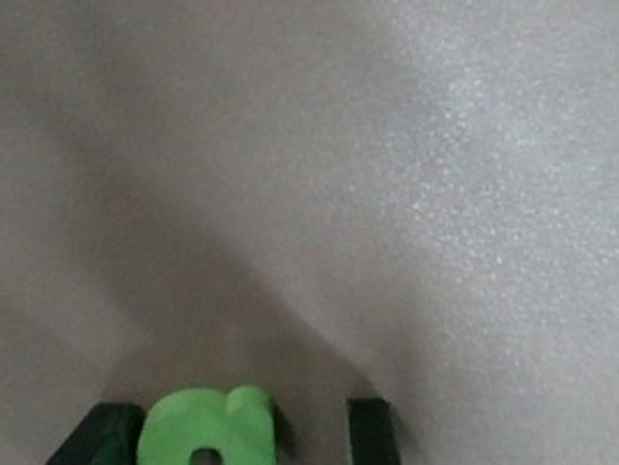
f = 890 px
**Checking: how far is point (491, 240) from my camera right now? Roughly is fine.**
Somewhere near 15 centimetres.

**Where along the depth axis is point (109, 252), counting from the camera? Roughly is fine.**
Roughly 15 centimetres from the viewpoint.

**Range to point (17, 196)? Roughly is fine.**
Point (17, 196) sits about 15 centimetres away.

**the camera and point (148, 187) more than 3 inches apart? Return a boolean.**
true

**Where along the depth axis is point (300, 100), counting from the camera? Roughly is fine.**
Around 15 centimetres.

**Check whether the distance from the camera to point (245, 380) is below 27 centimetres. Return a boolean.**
true

